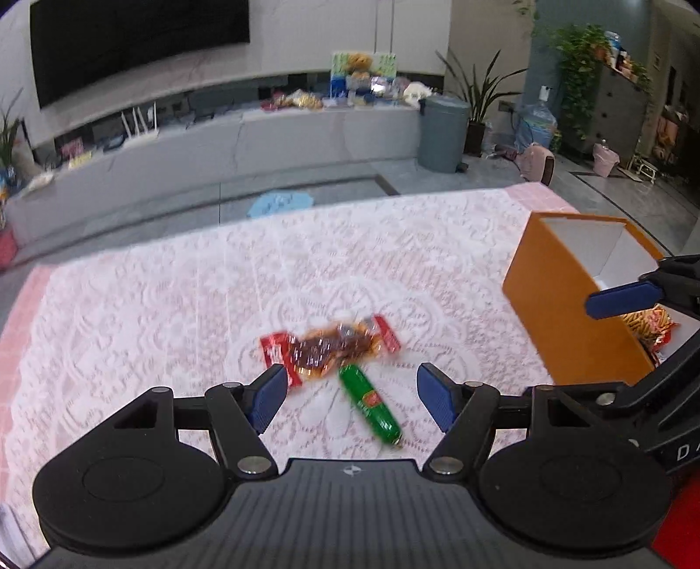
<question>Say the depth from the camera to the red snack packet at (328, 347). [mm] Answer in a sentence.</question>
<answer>From the lens, the red snack packet at (328, 347) is about 306 mm away.</answer>
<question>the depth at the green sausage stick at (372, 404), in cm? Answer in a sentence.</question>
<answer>The z-distance from the camera to the green sausage stick at (372, 404) is 26.0 cm.</answer>
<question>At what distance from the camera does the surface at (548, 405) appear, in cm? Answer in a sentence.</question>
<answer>In camera coordinates, the surface at (548, 405) has a depth of 8.1 cm.</answer>
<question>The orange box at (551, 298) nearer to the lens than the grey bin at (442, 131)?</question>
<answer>yes</answer>
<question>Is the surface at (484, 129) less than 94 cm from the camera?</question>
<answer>no</answer>
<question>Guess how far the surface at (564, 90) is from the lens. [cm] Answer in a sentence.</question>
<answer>Measured from the camera, the surface at (564, 90) is 184.0 cm away.</answer>
